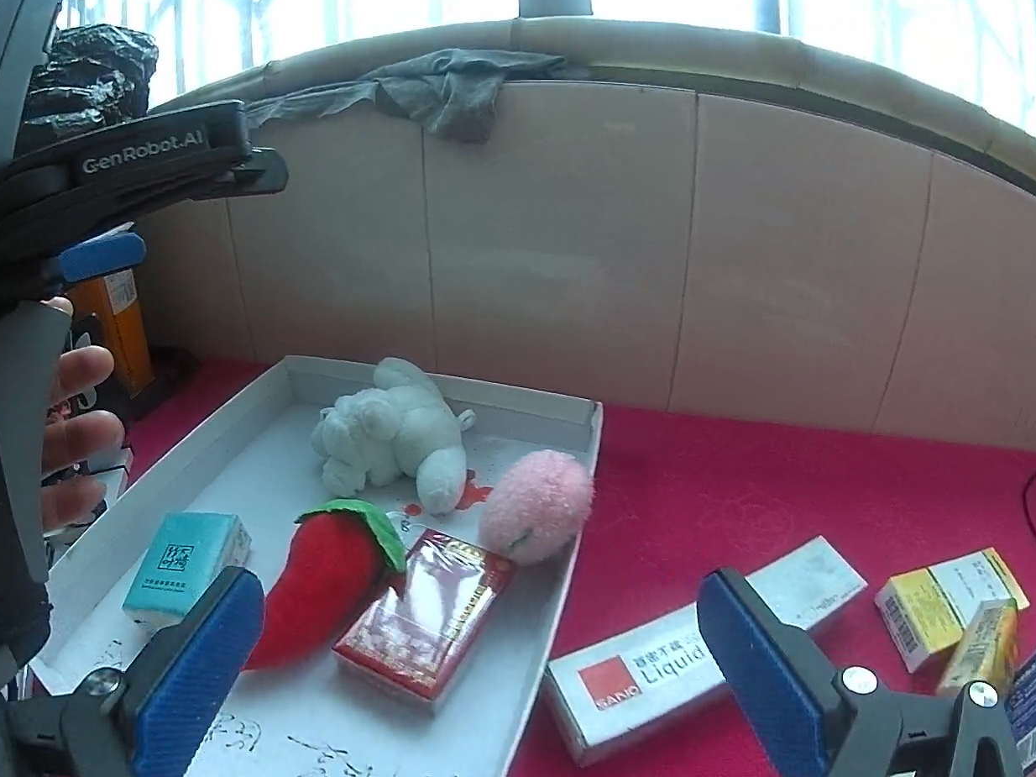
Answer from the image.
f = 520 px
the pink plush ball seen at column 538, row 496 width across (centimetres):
5
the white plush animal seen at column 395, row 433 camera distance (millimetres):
310
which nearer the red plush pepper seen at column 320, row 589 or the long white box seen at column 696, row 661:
long white box
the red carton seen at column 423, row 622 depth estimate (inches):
9
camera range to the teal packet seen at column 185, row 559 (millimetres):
234
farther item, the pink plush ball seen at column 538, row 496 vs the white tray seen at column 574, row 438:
white tray
